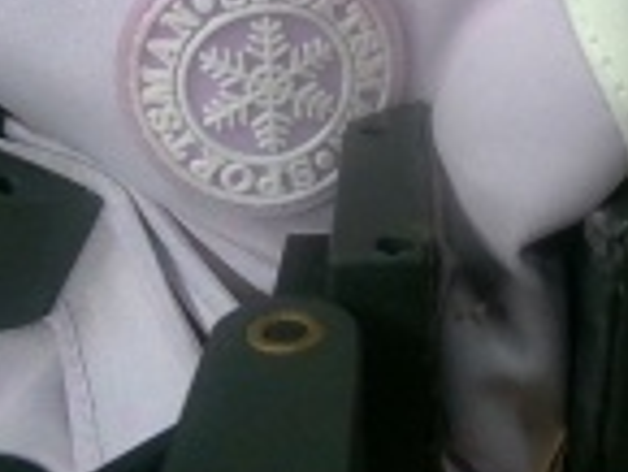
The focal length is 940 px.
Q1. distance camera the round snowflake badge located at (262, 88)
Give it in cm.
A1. 9

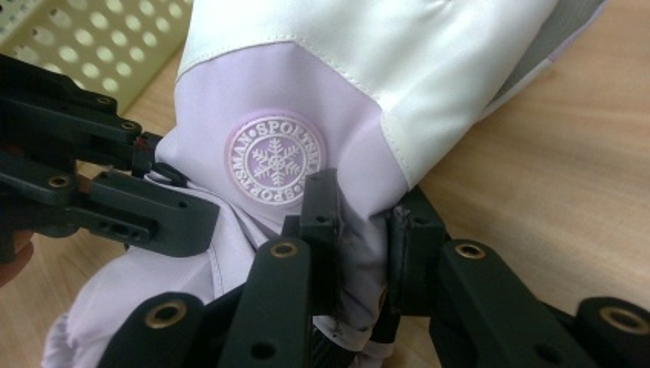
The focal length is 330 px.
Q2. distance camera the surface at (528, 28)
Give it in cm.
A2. 7

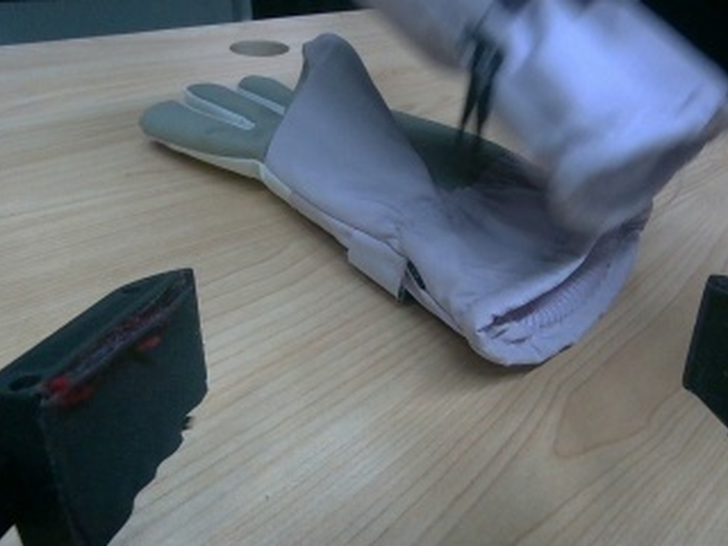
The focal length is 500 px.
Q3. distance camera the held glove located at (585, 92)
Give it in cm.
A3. 14

